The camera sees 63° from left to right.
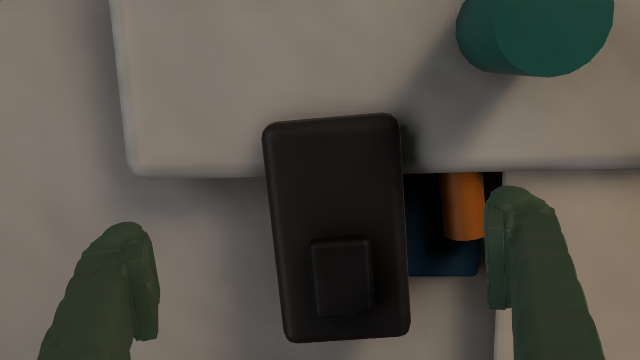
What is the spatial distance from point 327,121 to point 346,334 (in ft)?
0.401

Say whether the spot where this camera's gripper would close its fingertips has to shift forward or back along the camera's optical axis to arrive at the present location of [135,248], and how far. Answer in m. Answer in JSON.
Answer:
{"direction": "back", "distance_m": 0.028}

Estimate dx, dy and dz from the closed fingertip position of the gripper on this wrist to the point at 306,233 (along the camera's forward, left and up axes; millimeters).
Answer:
(56, 7, 0)

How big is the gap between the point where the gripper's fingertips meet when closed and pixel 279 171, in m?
0.063

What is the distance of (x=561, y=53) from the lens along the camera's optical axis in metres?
0.214

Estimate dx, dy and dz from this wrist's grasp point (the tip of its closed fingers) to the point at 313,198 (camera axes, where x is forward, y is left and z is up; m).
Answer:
(0.052, 0.003, 0.020)

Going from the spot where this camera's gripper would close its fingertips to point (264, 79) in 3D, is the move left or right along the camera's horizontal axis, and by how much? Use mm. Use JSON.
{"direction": "left", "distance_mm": 30}

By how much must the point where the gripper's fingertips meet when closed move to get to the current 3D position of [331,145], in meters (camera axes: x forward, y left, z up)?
(0.045, -0.007, 0.048)

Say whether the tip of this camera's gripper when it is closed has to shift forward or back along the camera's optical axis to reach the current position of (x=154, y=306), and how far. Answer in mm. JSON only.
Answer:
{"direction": "back", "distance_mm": 28}

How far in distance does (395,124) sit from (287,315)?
12.4 cm

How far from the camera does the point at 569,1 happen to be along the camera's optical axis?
0.687 feet

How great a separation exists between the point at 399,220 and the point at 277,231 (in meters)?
0.067

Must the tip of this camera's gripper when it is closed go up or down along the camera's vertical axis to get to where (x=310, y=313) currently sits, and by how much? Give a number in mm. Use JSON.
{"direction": "down", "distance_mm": 46}

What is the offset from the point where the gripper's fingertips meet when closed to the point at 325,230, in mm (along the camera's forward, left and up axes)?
(55, -3, 2)

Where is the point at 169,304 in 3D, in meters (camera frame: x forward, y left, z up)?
(0.360, 0.103, -0.085)

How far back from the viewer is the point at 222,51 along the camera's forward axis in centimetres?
28.2

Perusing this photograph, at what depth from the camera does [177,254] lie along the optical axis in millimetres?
352

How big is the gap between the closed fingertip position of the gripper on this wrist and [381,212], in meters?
0.063

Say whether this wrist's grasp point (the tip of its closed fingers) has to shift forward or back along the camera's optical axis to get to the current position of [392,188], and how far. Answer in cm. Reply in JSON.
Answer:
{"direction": "forward", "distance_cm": 4.9}

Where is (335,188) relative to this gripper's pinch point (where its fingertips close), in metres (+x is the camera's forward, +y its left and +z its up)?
(0.050, -0.009, 0.025)
